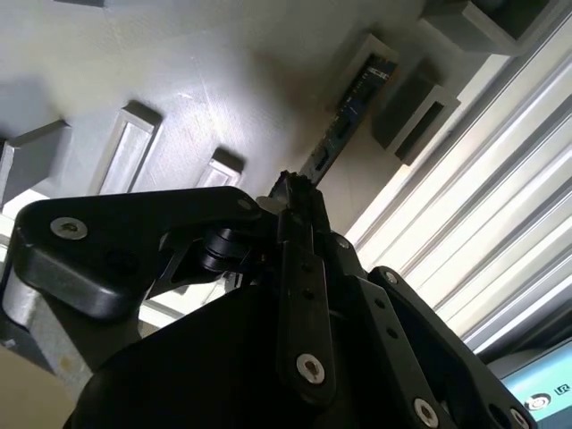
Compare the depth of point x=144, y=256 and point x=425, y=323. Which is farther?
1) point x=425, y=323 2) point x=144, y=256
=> 1
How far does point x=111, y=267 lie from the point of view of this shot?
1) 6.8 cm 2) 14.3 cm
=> 1
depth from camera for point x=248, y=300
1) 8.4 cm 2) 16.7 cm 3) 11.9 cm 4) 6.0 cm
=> 1
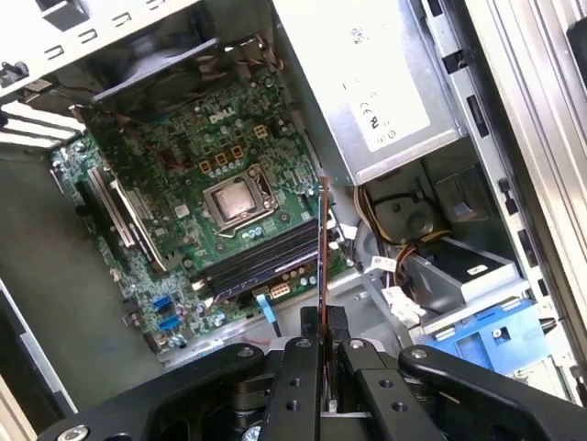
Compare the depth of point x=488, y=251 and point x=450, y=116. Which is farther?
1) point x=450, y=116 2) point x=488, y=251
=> 2
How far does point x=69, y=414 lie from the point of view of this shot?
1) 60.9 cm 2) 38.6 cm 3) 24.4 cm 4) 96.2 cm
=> 3
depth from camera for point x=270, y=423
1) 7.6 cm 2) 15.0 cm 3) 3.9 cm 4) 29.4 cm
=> 1
